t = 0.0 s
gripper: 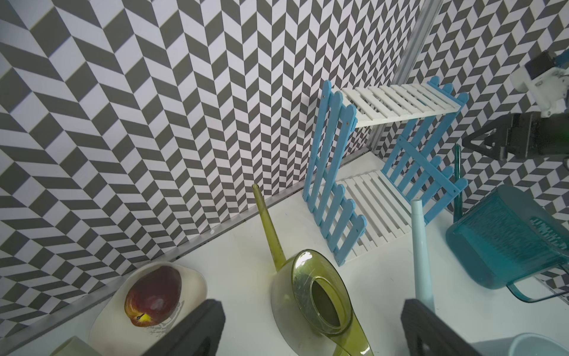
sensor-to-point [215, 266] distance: 42.7 cm
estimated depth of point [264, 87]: 35.7 cm
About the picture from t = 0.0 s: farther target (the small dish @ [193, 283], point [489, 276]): Point [489, 276]
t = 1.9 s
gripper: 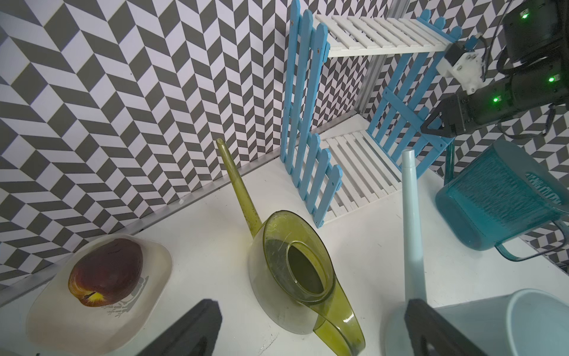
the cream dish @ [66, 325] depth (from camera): 28.0 cm
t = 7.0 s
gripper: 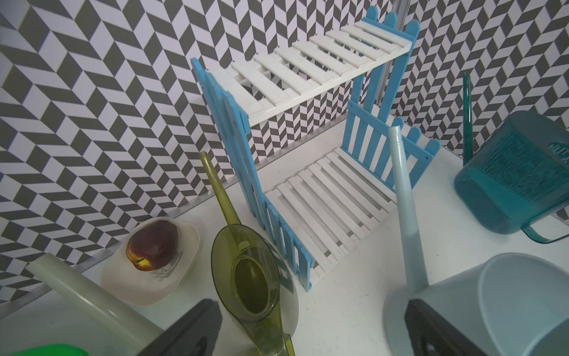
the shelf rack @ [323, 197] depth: 47.6 cm
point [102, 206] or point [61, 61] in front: Point [61, 61]
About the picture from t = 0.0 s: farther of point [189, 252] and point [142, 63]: Point [189, 252]
